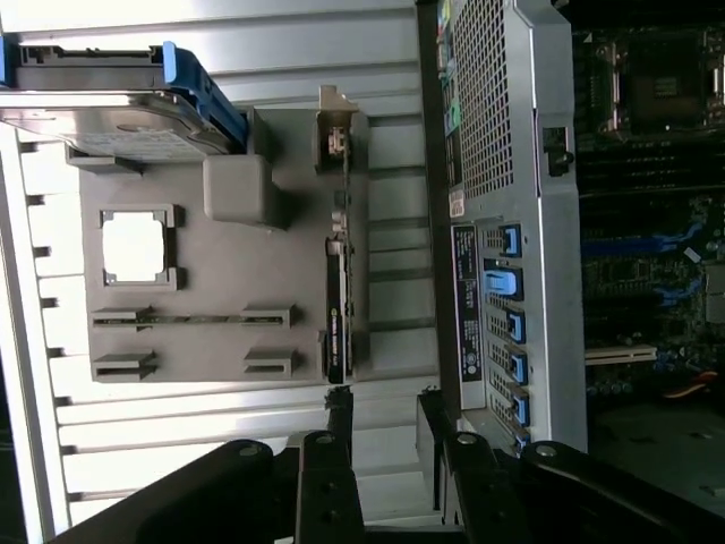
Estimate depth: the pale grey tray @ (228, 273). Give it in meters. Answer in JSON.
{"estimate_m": 0.344}
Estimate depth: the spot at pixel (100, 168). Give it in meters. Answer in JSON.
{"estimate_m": 0.309}
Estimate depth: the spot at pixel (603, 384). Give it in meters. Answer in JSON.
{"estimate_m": 0.340}
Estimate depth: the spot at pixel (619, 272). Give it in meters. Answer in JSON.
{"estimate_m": 0.337}
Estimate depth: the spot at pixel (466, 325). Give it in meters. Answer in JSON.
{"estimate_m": 0.341}
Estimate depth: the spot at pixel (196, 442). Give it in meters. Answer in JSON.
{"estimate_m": 0.360}
